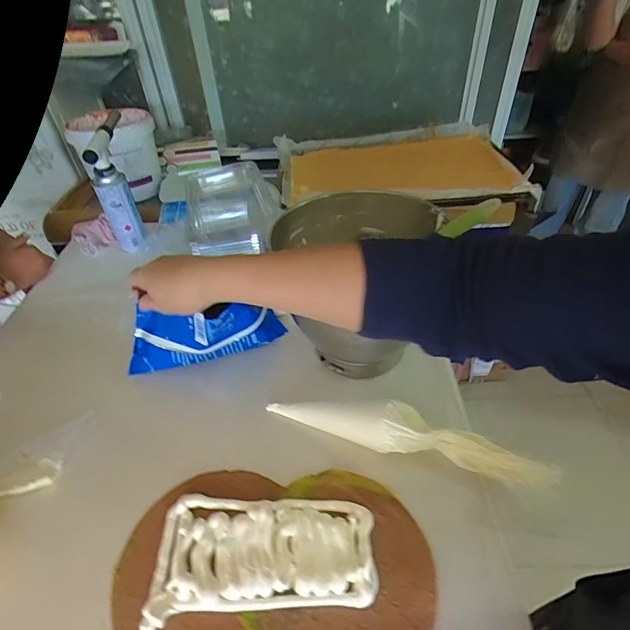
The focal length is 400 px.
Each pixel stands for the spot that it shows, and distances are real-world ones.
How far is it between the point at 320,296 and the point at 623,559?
0.41 m

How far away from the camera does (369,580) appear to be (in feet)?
1.35

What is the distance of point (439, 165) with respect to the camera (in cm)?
109.7

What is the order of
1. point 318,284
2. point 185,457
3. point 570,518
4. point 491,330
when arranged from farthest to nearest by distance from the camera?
point 185,457, point 570,518, point 318,284, point 491,330

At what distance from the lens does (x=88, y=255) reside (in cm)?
89.7

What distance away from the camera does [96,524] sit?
0.52 metres

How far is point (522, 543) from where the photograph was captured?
0.45 meters

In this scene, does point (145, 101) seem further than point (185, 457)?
Yes

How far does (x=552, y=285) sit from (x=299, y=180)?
45.18 inches

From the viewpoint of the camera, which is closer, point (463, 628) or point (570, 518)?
point (463, 628)

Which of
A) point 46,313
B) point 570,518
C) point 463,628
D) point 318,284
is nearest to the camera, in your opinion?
point 318,284

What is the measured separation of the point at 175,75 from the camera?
135.7cm

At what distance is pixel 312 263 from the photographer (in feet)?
1.13

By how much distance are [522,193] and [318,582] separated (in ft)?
2.97

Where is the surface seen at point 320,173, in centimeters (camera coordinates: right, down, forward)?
(1.7, -44.9, 128.0)

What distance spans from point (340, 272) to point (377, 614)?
346 mm

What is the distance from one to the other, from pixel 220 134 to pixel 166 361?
3.765 feet

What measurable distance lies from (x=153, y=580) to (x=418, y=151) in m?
1.16

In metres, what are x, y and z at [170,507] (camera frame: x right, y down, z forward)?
(-0.174, 0.232, 0.485)

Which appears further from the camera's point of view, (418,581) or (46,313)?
(46,313)

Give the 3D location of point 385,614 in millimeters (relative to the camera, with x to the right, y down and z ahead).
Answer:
(71, 301, 404)

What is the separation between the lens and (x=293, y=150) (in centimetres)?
117.4

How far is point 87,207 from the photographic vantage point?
1039 mm
